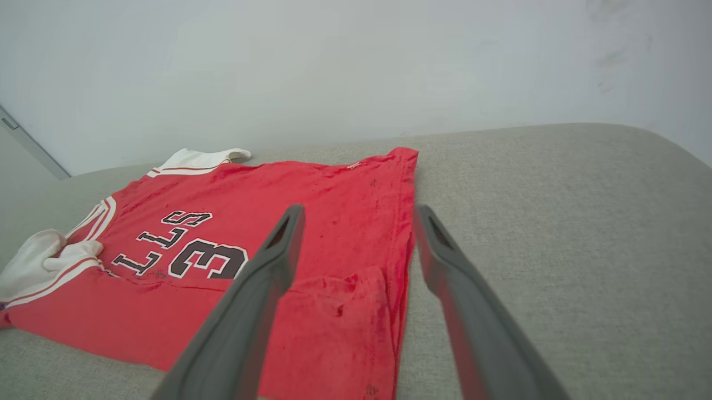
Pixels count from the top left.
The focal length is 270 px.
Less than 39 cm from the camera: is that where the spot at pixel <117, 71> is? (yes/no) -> No
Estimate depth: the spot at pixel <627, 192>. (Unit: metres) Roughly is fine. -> Approximately 0.24 m.
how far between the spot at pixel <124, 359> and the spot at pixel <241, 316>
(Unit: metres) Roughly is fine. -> ~0.22 m
